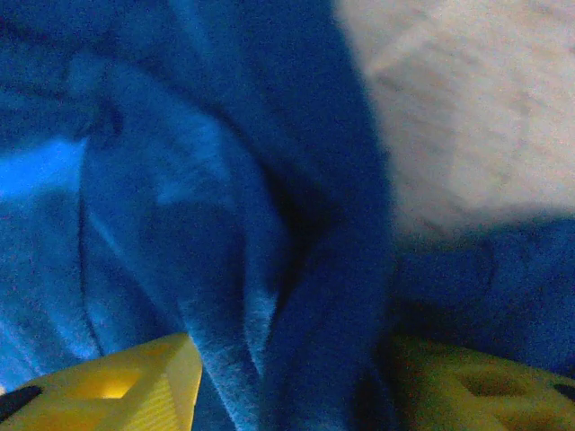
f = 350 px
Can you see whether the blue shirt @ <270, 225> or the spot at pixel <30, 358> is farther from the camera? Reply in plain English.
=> The spot at pixel <30, 358> is further away.
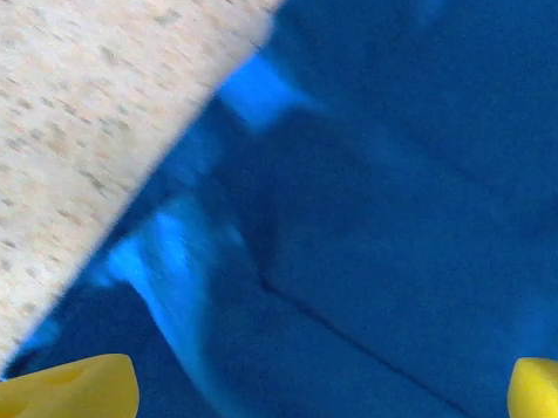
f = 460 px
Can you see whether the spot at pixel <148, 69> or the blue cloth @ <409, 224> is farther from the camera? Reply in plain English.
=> The blue cloth @ <409, 224> is further away.
